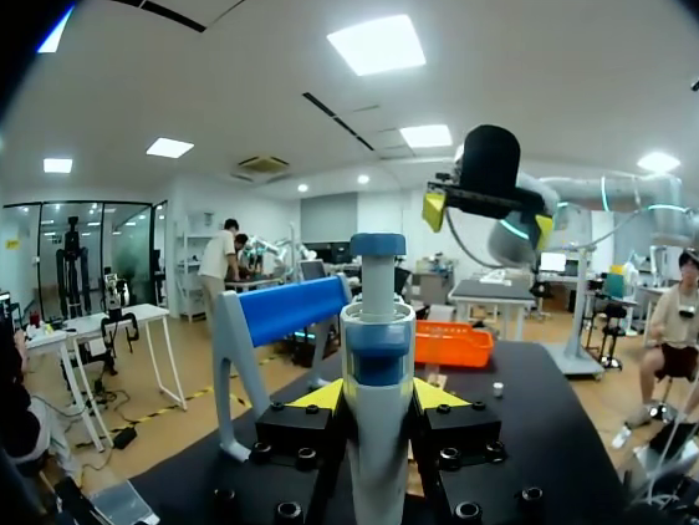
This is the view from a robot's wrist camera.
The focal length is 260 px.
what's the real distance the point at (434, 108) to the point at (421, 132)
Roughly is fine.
0.6 meters.
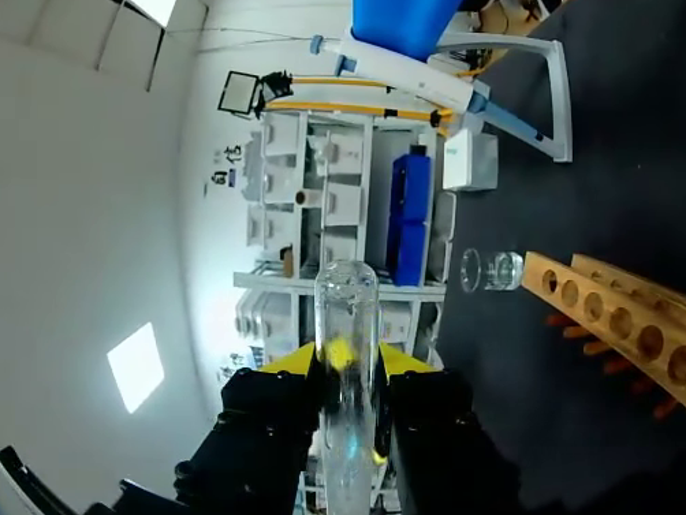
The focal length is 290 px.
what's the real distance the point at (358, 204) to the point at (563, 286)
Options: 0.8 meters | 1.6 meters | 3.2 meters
1.6 meters
